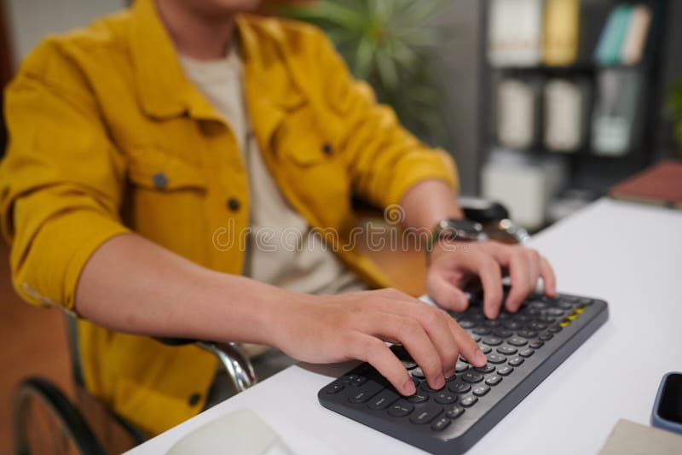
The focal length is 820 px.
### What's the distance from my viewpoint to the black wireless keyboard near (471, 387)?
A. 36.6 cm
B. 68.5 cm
B. 68.5 cm

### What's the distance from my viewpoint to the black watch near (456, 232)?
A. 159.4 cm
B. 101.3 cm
B. 101.3 cm

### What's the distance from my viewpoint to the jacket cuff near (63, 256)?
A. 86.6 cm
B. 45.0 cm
A. 86.6 cm

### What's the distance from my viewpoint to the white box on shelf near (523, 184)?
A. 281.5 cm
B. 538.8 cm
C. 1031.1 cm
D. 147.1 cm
A. 281.5 cm

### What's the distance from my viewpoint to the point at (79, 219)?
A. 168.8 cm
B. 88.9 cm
B. 88.9 cm

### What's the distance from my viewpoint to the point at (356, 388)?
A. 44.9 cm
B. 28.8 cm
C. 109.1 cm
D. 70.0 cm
D. 70.0 cm

